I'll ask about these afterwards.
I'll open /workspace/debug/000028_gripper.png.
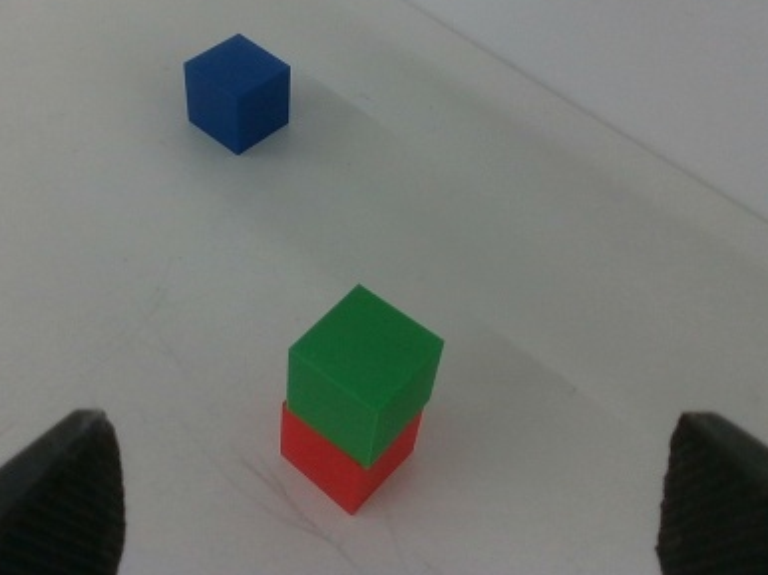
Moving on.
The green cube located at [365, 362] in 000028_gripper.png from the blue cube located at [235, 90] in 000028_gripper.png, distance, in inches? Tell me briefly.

Close to 10.0 inches.

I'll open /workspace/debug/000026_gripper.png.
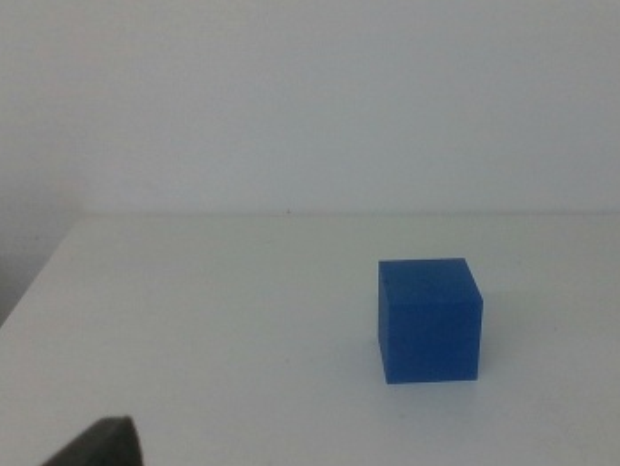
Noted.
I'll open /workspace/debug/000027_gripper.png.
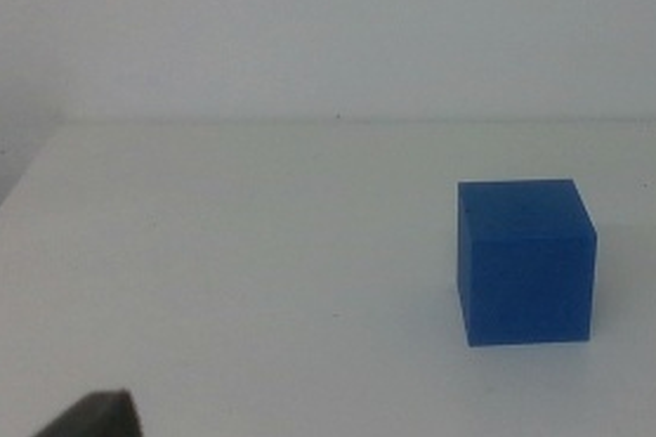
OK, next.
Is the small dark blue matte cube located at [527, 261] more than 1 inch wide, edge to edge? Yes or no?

Yes

